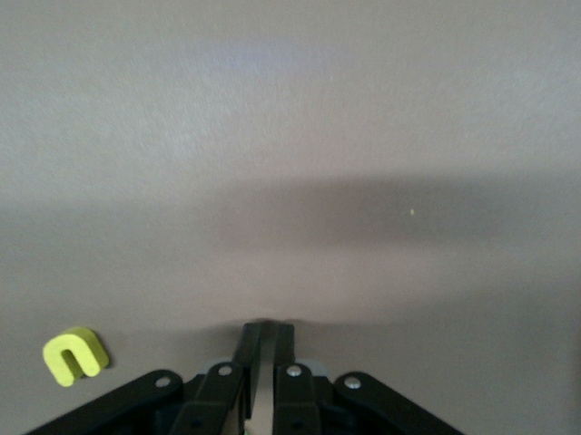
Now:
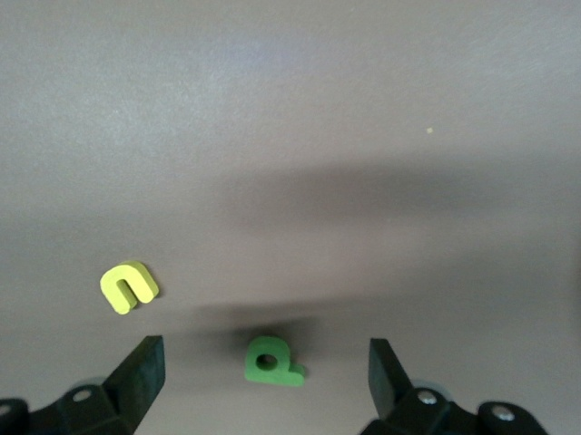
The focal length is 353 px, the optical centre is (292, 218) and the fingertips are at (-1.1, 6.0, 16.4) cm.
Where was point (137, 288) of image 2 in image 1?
[83, 360]
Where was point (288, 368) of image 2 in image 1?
out of view
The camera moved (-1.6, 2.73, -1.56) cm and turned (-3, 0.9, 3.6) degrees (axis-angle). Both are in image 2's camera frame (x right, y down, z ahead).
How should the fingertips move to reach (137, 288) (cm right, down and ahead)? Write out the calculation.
Match in image 1: (83, 360)
Lens distortion: small
With the camera's turn undone = (83, 360) rotated by (3, -0.9, -3.6) degrees = (88, 353)
Shift in y = 353 - 288 = 65 px
Pixels from centre = 353 - 218 = 135 px
Depth = (focal length * move down - pixels from centre * move ahead) / shift = (353 * 2.73 - 135 * (-1.56)) / 65 = (963.69 - (-210.6)) / 65 = 1174.29 / 65 = 18.1 cm
Right of the camera = (x - centre x) * depth / focal length = (137 - 292) * 18.1 / 353 = -7.9 cm
Down from the camera = (y - centre y) * depth / focal length = (288 - 218) * 18.1 / 353 = 3.6 cm
From the fingertips = (right, down, depth) - fingertips = (-7.9, 3.6, 18.1) - (-1.1, 6.0, 16.4) = (-6.8, -2.4, 1.7) cm
Would the fingertips close on that exact spot? no
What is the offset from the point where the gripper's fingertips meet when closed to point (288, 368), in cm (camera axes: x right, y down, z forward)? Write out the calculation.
Match in image 1: out of view, so can't triangulate
Estimated depth ~ 18.7 cm
Right of the camera = (x - centre x) * depth / focal length = (288 - 292) * 18.7 / 353 = -0.2 cm
Down from the camera = (y - centre y) * depth / focal length = (368 - 218) * 18.7 / 353 = 7.9 cm
From the fingertips = (right, down, depth) - fingertips = (-0.2, 7.9, 18.7) - (-1.1, 6.0, 16.4) = (0.9, 1.9, 2.3) cm
Would the fingertips close on that exact spot? no
